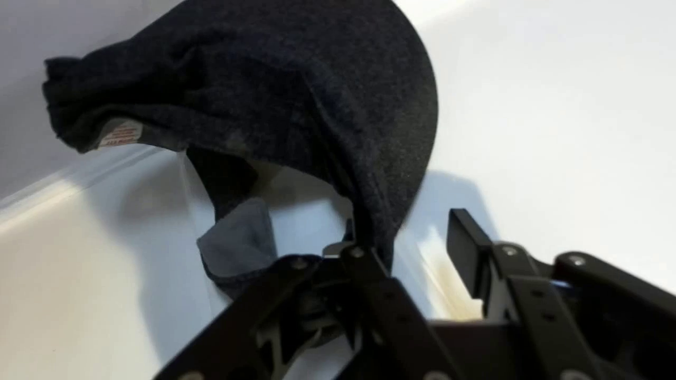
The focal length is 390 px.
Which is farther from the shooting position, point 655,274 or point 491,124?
point 491,124

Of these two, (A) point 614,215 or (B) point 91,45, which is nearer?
(A) point 614,215

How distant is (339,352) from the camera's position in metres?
0.208

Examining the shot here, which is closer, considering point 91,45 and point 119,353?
point 119,353

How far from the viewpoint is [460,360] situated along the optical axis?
0.084 metres

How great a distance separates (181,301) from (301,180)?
0.341 ft

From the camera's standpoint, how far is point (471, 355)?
0.279 ft

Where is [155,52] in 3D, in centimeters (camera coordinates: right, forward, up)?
(-7.7, 16.3, 5.9)

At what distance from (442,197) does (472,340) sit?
0.491 ft

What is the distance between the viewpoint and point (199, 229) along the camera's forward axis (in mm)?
254

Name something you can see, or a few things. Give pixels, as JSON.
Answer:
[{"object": "half cap", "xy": [327, 79]}]

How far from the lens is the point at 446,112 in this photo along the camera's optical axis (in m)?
0.267

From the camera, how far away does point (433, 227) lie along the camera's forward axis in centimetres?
22.4

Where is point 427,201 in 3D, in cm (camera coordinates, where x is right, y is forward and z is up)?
(5.3, 23.3, -0.6)

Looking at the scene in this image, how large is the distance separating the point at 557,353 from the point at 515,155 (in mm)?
185

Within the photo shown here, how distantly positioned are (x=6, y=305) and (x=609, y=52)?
1.469 ft

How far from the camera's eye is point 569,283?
11.6 cm

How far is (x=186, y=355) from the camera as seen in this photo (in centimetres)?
8.4
